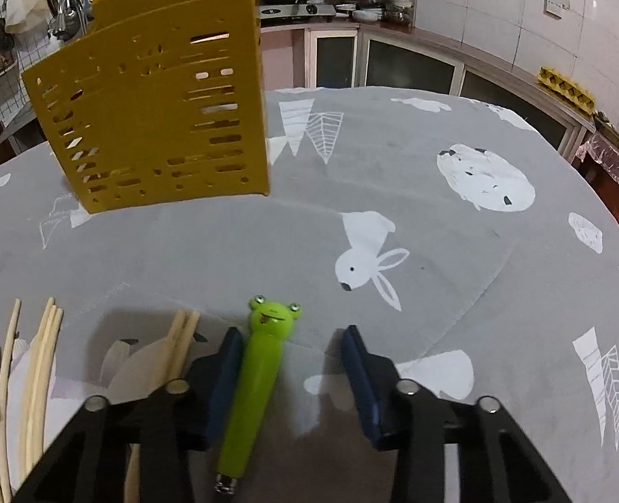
Input: Point (x=518, y=274) is less than 360 millimeters from camera, true?
Output: Yes
Input: Point (x=409, y=68) is less than 500 millimeters from camera, true?
Output: No
Input: Point (x=131, y=304) is less than 90 millimeters from camera, true?
Output: No
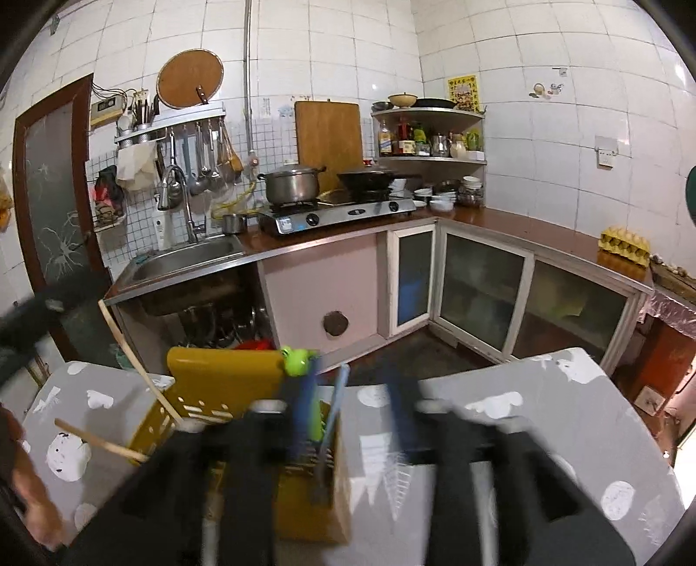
Input: Point (x=555, y=239) is less than 2000 millimeters from camera, true?
Output: Yes
Input: Point (x=252, y=235) is less than 600 millimeters from camera, true?
Output: No
Input: Point (x=127, y=255) is less than 2000 millimeters from camera, true?
Output: Yes
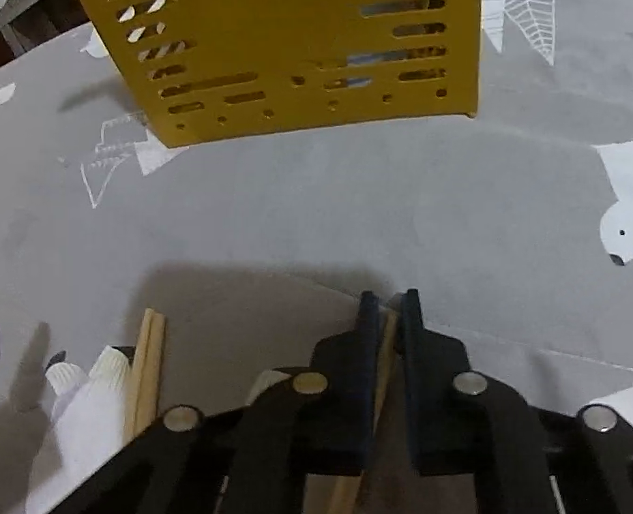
Input: Point (x=468, y=405) is less than 100 millimeters from camera, true?
Output: Yes
Input: Point (x=543, y=31) is less than 300 millimeters from camera, true?
Output: Yes
Input: Point (x=552, y=462) is less than 100 millimeters from camera, true?
Output: Yes
